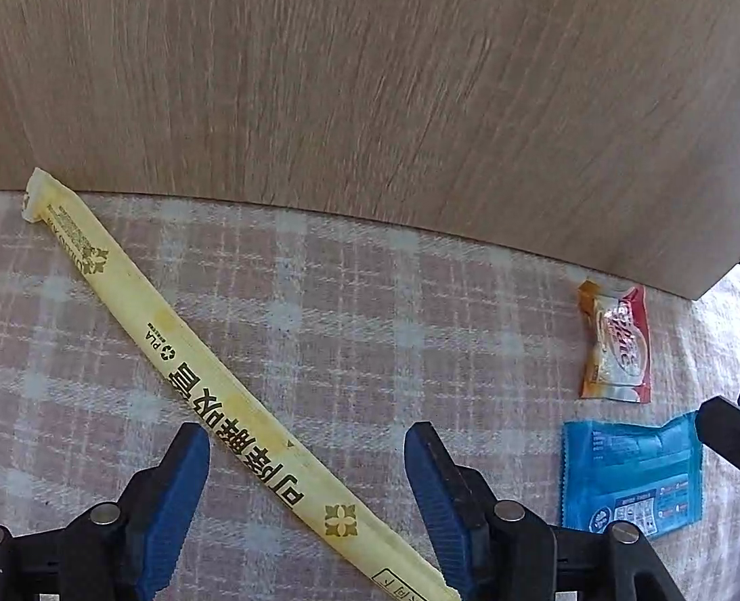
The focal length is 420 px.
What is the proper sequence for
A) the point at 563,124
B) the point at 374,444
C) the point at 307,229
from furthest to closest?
the point at 307,229, the point at 374,444, the point at 563,124

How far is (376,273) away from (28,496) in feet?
0.506

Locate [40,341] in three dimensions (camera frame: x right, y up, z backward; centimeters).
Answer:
(-11.8, -1.4, -11.5)

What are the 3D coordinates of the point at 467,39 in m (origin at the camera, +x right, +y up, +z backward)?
(0.027, 0.066, -0.089)

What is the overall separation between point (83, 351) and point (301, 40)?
123 millimetres

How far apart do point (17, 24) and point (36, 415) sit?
0.132 metres

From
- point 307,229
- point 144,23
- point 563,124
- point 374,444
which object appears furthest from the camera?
point 307,229

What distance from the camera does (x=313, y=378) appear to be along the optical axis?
137 millimetres

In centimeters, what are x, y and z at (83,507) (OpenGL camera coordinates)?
(-9.2, -6.9, -10.0)

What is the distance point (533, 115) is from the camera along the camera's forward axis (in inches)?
4.27

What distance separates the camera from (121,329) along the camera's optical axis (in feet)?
0.411

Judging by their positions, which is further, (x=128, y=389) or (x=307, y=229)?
(x=307, y=229)

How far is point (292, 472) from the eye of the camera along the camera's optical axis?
11.3cm

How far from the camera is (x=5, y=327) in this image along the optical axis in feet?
0.368

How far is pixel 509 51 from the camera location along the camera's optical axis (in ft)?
0.297

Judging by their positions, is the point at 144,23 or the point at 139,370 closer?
the point at 144,23

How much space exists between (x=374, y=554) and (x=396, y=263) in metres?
0.104

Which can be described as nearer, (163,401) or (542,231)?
(163,401)

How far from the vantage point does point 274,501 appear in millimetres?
119

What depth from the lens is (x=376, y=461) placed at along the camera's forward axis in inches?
5.19

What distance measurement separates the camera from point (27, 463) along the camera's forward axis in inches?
3.90

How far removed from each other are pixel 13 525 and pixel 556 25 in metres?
0.229

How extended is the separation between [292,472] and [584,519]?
0.123 metres
